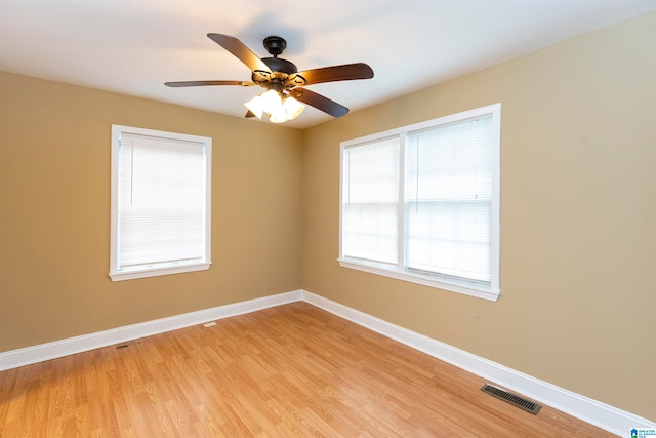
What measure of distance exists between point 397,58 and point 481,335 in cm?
246

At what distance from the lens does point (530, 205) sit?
7.65 feet

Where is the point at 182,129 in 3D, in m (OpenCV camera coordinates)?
(-1.75, -1.07, 3.61)

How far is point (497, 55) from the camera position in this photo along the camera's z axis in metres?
2.38

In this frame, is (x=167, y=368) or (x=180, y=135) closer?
(x=167, y=368)

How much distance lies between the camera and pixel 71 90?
2.95 meters

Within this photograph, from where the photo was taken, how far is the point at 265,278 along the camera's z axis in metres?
4.36

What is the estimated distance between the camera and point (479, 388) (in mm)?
2424

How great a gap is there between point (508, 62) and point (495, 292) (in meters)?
1.90

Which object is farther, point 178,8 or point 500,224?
point 500,224

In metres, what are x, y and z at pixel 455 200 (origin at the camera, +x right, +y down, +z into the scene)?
(1.19, -0.17, 2.81)

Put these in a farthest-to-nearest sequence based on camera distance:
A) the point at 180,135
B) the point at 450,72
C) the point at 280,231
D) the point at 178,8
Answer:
1. the point at 280,231
2. the point at 180,135
3. the point at 450,72
4. the point at 178,8

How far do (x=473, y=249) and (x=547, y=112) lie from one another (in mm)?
1219

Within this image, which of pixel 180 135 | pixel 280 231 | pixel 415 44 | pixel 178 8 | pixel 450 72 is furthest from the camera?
pixel 280 231

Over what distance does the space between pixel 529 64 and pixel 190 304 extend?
4.21m

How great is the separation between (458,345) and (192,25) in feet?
10.9

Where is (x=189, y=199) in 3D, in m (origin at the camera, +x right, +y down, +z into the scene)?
(-1.72, -0.24, 3.71)

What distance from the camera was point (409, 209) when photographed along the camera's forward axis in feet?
10.6

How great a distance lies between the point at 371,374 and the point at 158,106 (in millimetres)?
3618

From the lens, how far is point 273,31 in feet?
6.73

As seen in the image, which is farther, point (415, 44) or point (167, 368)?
point (167, 368)

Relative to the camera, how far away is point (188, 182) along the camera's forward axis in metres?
3.69

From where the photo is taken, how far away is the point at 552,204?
2225 millimetres
